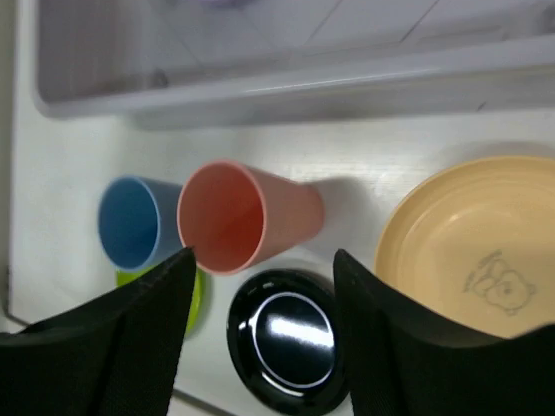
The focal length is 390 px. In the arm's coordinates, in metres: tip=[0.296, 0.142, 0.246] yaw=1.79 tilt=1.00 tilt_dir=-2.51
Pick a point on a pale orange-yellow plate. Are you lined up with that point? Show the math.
Pale orange-yellow plate: pixel (480, 250)
Going straight down, the gripper lands at: (410, 231)
Offset right in the image ~ 0.053 m
Offset up in the image ~ -0.014 m
Image right, in the arm's axes = (cos(yaw), sin(yaw)) = (cos(1.79), sin(1.79)) = (-0.217, 0.976)
Image up, in the arm's axes = (-sin(yaw), cos(yaw)) = (-0.976, -0.217)
Move = offset right * image right + offset up * image up = 0.053 * (-0.217, 0.976) + (-0.014) * (-0.976, -0.217) = (0.002, 0.055) m
Target = tip + move = (0.296, 0.142) + (0.002, 0.055) = (0.298, 0.197) m
Length of the move = sqrt(0.002**2 + 0.055**2) = 0.055 m
Lined up (within 0.02 m)? 0.055 >= 0.02, so no
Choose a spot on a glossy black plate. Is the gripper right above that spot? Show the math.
Glossy black plate: pixel (285, 340)
Going straight down, the gripper lands at: (410, 231)
Offset right in the image ~ -0.128 m
Offset up in the image ~ -0.116 m
Image right, in the arm's axes = (cos(yaw), sin(yaw)) = (cos(1.79), sin(1.79)) = (-0.217, 0.976)
Image up, in the arm's axes = (-sin(yaw), cos(yaw)) = (-0.976, -0.217)
Move = offset right * image right + offset up * image up = -0.128 * (-0.217, 0.976) + (-0.116) * (-0.976, -0.217) = (0.141, -0.100) m
Target = tip + move = (0.296, 0.142) + (0.141, -0.100) = (0.437, 0.042) m
Length of the move = sqrt(0.141**2 + (-0.100)**2) = 0.173 m
Lined up (within 0.02 m)? 0.173 >= 0.02, so no
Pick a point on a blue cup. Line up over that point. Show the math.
Blue cup: pixel (132, 222)
Going straight down, the gripper lands at: (410, 231)
Offset right in the image ~ -0.251 m
Offset up in the image ~ 0.007 m
Image right, in the arm's axes = (cos(yaw), sin(yaw)) = (cos(1.79), sin(1.79)) = (-0.217, 0.976)
Image up, in the arm's axes = (-sin(yaw), cos(yaw)) = (-0.976, -0.217)
Move = offset right * image right + offset up * image up = -0.251 * (-0.217, 0.976) + 0.007 * (-0.976, -0.217) = (0.048, -0.246) m
Target = tip + move = (0.296, 0.142) + (0.048, -0.246) = (0.344, -0.104) m
Length of the move = sqrt(0.048**2 + (-0.246)**2) = 0.251 m
Already lined up (within 0.02 m)? 0.251 >= 0.02, so no
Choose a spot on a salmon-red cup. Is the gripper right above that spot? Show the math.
Salmon-red cup: pixel (241, 214)
Going straight down, the gripper lands at: (410, 231)
Offset right in the image ~ -0.140 m
Offset up in the image ~ 0.015 m
Image right, in the arm's axes = (cos(yaw), sin(yaw)) = (cos(1.79), sin(1.79)) = (-0.217, 0.976)
Image up, in the arm's axes = (-sin(yaw), cos(yaw)) = (-0.976, -0.217)
Move = offset right * image right + offset up * image up = -0.140 * (-0.217, 0.976) + 0.015 * (-0.976, -0.217) = (0.016, -0.140) m
Target = tip + move = (0.296, 0.142) + (0.016, -0.140) = (0.312, 0.002) m
Length of the move = sqrt(0.016**2 + (-0.140)**2) = 0.141 m
Lined up (within 0.02 m)? 0.141 >= 0.02, so no
